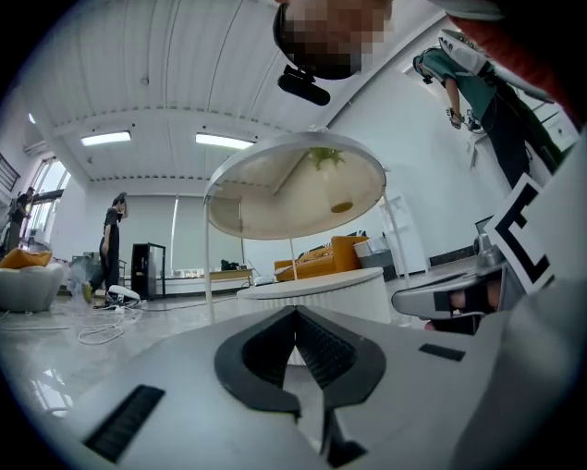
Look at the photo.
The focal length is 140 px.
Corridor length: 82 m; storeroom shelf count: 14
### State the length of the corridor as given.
82 m

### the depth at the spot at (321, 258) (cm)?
About 163cm

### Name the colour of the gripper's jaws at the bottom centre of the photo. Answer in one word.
Black

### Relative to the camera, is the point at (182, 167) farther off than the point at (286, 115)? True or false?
True

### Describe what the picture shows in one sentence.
A fisheye view from a gripper shows a large bright room with a round table in the middle and several people around it.

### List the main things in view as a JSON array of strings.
["gripper", "round table", "potted plant", "people", "ceiling lights", "cables on the floor", "black-and-white marker"]

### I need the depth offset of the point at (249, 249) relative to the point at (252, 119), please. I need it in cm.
About 136cm

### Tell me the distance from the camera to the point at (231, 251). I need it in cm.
About 331cm

